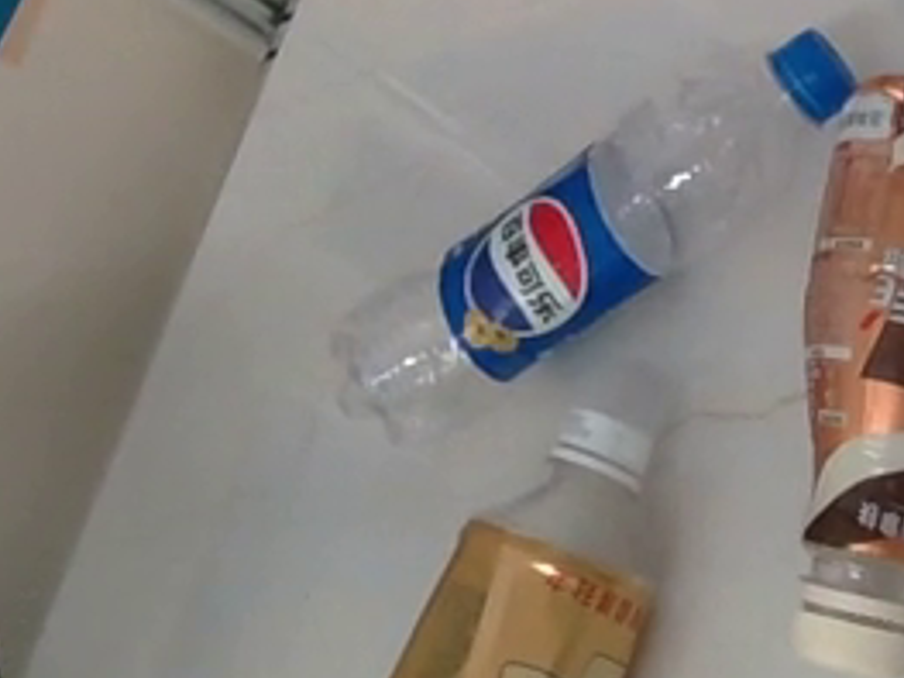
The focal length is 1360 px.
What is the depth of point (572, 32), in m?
0.637
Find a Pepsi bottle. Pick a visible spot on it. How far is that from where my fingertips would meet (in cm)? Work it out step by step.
Where the fingertips would meet: pixel (648, 628), depth ≈ 9.4 cm
Pepsi bottle: pixel (661, 187), depth ≈ 47.4 cm
Forward = object depth − fingertip depth = 47.4 − 9.4 = 38.0 cm
Right of the fingertips ≈ 1.0 cm
Down from the fingertips ≈ -1.9 cm
Total distance = √(forward² + right² + down²) = √(38.0² + 1.0² + (-1.9)²) = 38.1 cm
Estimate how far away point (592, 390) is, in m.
0.507
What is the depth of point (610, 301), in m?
0.485
